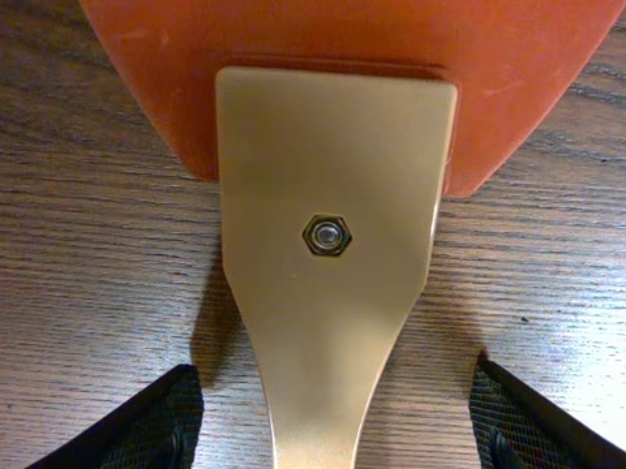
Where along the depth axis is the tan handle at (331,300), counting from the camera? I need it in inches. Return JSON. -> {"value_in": 2.7}
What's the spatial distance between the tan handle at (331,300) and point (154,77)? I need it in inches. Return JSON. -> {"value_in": 1.7}
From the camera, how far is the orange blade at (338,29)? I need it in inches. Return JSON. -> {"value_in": 2.3}
